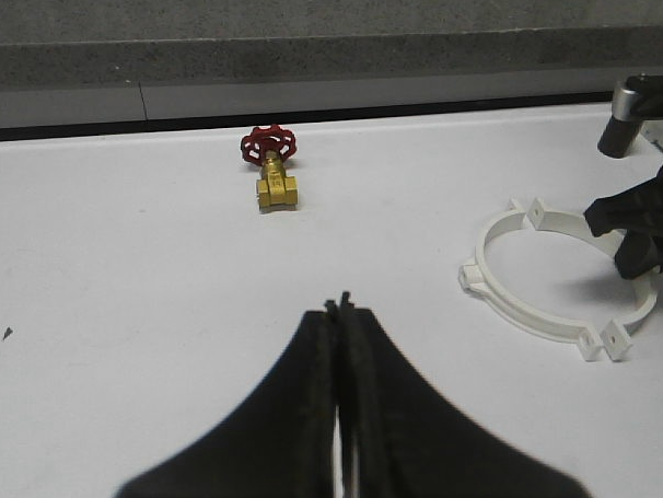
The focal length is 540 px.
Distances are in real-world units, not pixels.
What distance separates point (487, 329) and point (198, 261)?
22.6 cm

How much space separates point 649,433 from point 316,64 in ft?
1.320

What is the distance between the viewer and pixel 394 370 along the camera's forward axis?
9.1 cm

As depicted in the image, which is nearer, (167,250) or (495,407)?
(495,407)

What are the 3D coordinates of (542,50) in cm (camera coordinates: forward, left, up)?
(54.2, -21.5, 20.3)

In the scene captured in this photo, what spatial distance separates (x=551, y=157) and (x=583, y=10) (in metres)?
0.166

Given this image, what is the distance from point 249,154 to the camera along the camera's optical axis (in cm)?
49.4

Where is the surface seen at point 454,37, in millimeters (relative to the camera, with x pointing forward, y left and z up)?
(514, -120, 205)

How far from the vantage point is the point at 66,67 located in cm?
47.3

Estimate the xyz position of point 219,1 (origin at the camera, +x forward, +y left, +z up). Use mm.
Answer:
(533, 113, 249)

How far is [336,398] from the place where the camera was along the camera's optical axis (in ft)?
0.352

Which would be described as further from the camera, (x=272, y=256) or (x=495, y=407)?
(x=272, y=256)

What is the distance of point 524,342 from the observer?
1.271ft

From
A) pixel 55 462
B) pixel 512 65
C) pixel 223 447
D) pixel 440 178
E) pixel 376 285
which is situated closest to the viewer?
pixel 223 447

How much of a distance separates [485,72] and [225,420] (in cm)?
56.3

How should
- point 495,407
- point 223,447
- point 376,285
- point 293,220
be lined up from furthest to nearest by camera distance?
point 293,220, point 376,285, point 495,407, point 223,447

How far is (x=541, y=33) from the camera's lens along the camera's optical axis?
1.727 ft

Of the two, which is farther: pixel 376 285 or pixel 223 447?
pixel 376 285

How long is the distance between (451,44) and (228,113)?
0.234 m

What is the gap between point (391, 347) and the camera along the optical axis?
3.96 inches

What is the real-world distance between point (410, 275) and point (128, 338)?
21.3 centimetres

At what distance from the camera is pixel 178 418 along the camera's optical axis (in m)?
0.338

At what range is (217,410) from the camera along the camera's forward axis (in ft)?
1.123
